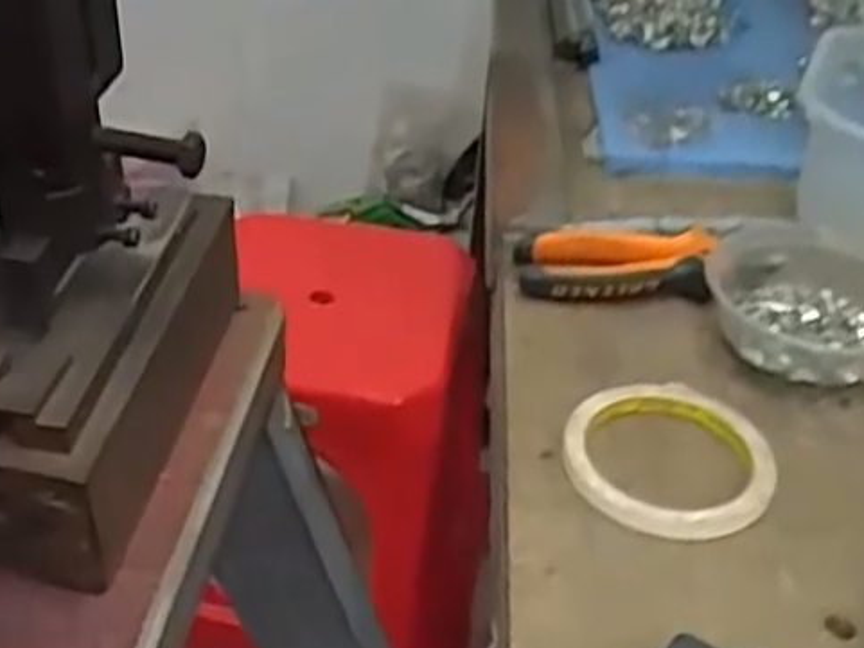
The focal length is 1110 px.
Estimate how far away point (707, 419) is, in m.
0.531
